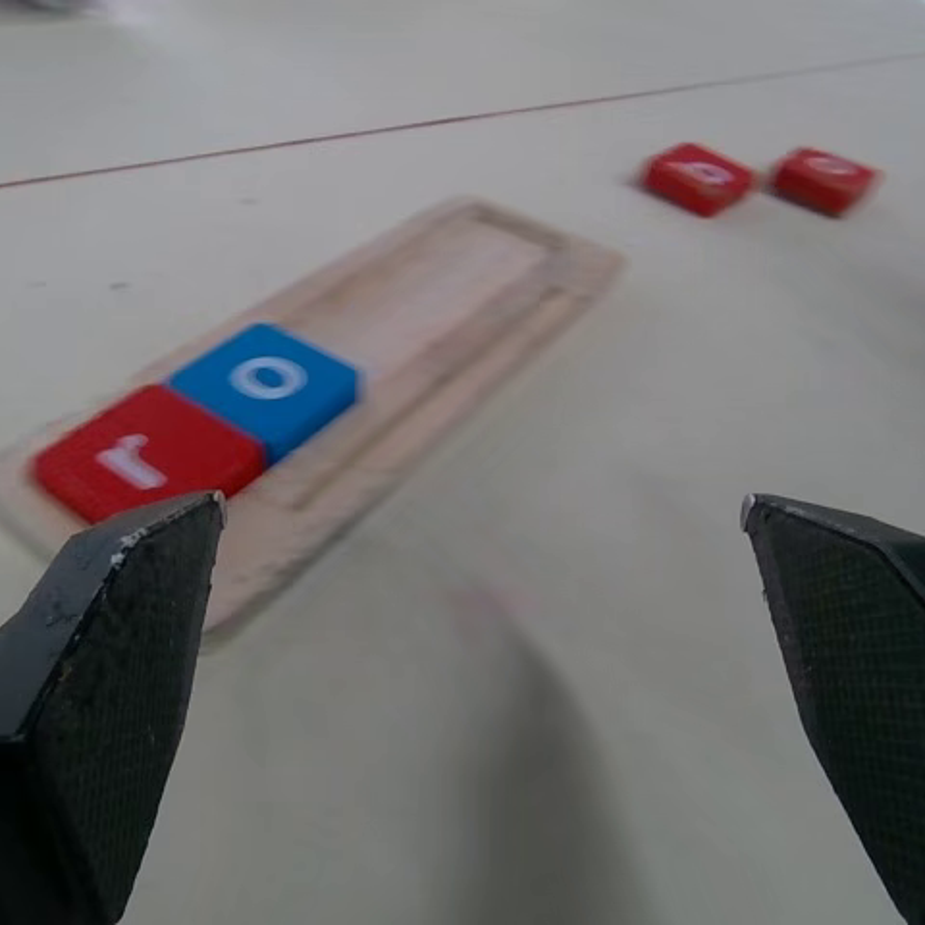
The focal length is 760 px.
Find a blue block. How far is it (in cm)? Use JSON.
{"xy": [264, 380], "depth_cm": 15.6}
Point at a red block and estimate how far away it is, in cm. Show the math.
Position in the image: (153, 448)
Edges: (33, 471), (237, 430)
Size in pixels = sqrt((237 - 33)**2 + (471 - 430)**2) = 208 px
Physical size ~ 3.6 cm
Depth = focal length * physical size / size in pixels = 760 * 3.6 / 208 = 13.2 cm
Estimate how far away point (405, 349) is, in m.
0.183
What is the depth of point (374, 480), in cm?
15.0
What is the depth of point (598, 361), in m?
0.189
